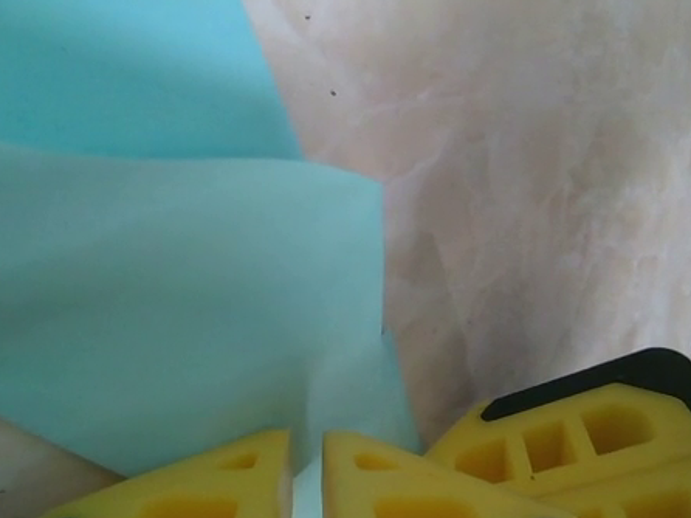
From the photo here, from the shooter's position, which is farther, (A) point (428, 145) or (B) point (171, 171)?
(A) point (428, 145)

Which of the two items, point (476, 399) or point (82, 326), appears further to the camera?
point (476, 399)

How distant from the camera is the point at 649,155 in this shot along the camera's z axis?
207mm

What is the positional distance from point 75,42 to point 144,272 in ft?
0.095

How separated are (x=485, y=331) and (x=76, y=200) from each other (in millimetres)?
99

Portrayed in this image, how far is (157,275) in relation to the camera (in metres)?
0.078

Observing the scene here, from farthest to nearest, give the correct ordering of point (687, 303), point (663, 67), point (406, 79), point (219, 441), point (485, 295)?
point (687, 303)
point (663, 67)
point (485, 295)
point (406, 79)
point (219, 441)

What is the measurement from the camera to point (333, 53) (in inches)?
3.85

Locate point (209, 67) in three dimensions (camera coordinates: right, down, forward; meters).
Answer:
(-0.018, -0.026, 0.081)

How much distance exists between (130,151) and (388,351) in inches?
2.46

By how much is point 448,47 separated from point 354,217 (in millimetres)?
43

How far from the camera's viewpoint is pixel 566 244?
6.60 inches

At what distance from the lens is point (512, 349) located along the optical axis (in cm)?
15.2

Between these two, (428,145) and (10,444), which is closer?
(10,444)

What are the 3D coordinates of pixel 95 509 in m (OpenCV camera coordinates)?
(-0.027, 0.027, 0.065)

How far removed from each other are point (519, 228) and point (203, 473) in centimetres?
10.0

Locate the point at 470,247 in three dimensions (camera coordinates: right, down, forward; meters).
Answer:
(0.027, -0.003, 0.134)

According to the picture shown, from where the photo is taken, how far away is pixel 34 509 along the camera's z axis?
71mm

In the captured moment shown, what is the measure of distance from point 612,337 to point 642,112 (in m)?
0.072

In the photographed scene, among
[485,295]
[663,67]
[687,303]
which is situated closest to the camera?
[485,295]

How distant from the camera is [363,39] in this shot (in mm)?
102

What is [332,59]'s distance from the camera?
98 millimetres

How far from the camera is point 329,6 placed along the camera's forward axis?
9.6 centimetres
